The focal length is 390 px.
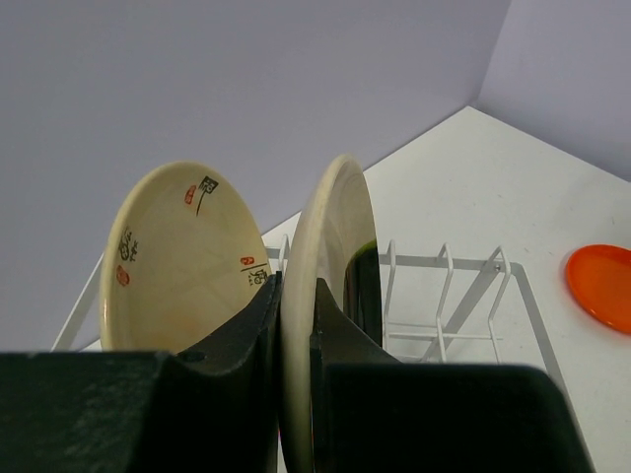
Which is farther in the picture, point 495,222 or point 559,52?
point 559,52

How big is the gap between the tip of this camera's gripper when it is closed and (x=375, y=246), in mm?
90

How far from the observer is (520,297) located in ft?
1.784

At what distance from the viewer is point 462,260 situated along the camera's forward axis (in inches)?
11.38

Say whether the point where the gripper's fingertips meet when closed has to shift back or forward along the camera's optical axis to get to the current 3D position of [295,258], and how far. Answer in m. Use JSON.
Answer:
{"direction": "back", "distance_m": 0.035}

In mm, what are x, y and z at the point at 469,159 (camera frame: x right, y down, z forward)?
(302, -155, 745)

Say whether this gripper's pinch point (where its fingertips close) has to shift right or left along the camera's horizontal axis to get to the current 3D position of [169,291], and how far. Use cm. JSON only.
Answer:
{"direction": "left", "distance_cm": 6.6}

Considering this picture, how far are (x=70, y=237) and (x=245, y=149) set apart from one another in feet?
0.714

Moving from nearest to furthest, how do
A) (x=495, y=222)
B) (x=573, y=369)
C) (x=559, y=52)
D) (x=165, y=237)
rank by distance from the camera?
(x=165, y=237), (x=573, y=369), (x=495, y=222), (x=559, y=52)

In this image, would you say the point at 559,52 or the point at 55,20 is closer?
the point at 55,20

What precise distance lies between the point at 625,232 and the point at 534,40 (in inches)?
15.75

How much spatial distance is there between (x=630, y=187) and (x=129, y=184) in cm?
82.2

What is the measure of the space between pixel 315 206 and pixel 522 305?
511 mm

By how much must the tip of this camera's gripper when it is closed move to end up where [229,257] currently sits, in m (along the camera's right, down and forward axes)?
(-0.049, -0.006, 0.101)

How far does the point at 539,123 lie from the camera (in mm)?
817

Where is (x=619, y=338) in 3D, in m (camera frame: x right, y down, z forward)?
(0.403, 0.131, 0.503)

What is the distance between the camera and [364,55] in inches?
21.11

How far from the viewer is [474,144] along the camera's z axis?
776 millimetres

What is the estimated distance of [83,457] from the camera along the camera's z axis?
0.029 meters

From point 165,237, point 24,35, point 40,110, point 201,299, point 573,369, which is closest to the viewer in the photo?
point 165,237

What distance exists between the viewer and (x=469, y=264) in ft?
0.955

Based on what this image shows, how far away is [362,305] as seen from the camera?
22.2cm

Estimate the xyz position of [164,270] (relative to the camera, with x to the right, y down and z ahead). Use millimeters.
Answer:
(-74, 16, 191)

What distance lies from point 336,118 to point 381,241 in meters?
0.201

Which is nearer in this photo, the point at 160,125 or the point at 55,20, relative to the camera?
the point at 55,20

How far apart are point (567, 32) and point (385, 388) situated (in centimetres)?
89.3

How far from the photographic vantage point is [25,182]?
1.077 ft
